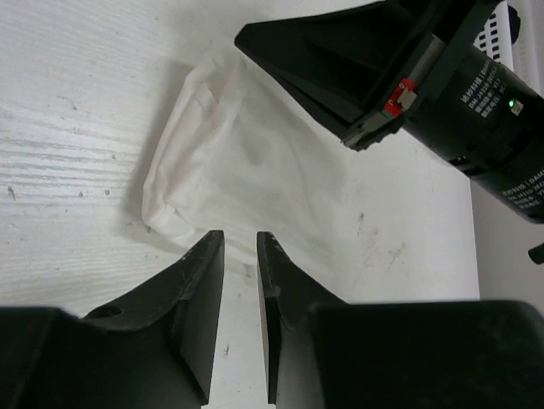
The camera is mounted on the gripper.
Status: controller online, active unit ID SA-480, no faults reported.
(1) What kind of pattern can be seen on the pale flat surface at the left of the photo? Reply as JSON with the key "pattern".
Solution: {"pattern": "wood grain"}
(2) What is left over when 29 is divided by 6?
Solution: 5
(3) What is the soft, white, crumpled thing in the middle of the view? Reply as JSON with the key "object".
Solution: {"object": "cloth"}
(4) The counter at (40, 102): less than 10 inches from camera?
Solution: Yes
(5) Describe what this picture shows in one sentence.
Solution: A white cloth lies on a pale wooden surface, with two black gripper fingers at the bottom edge and another black robot gripper reaching in from the upper right.
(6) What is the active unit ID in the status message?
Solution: SA-480
